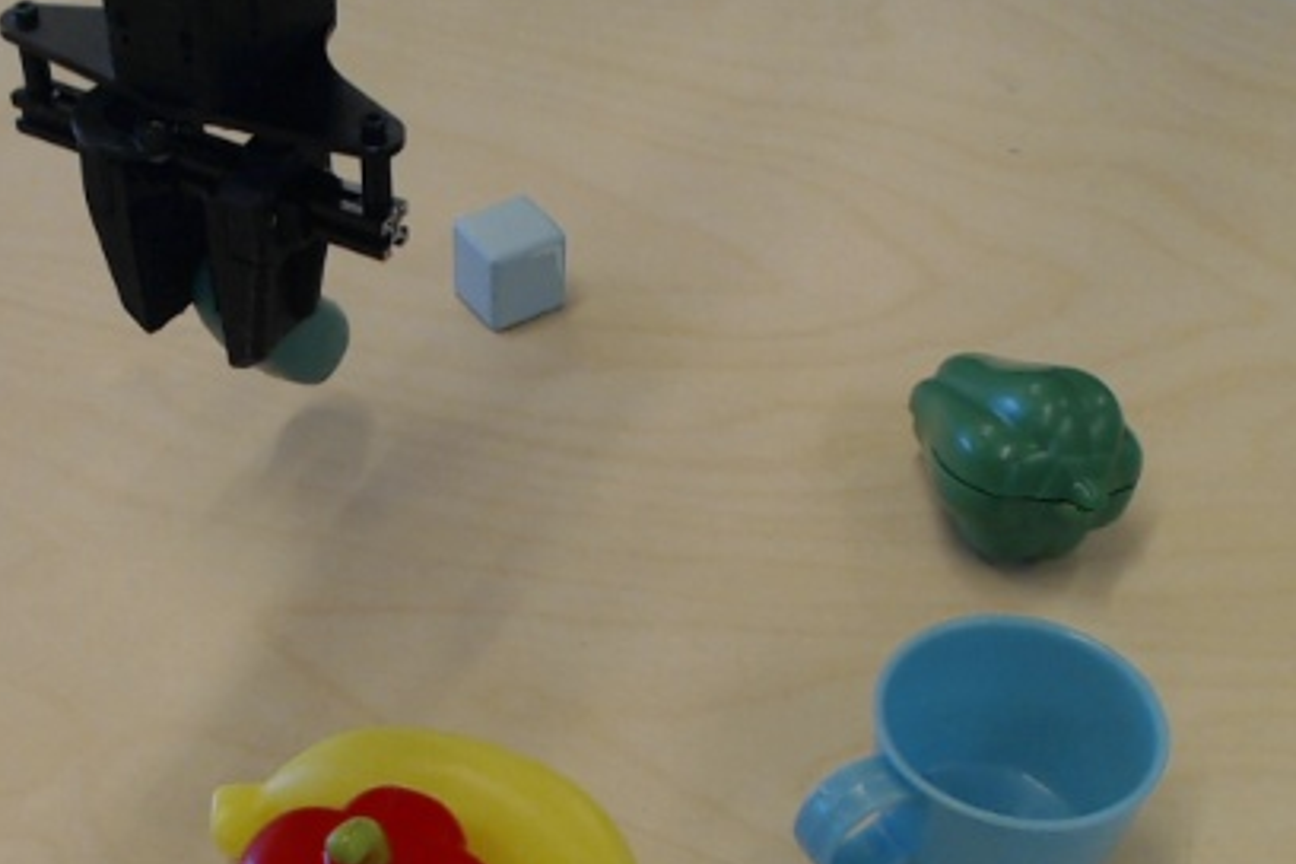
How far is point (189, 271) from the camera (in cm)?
46.6
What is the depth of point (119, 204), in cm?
43.3
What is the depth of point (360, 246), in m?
0.413
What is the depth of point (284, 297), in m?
0.450
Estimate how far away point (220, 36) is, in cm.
39.2
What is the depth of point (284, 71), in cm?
41.3
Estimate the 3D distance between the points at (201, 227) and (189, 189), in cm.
3.2
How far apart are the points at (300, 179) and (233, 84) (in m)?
0.025
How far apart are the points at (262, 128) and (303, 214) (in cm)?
2.3
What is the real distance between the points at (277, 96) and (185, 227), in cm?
5.8
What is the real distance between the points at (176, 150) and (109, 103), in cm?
1.8
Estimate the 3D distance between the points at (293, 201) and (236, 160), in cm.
1.9
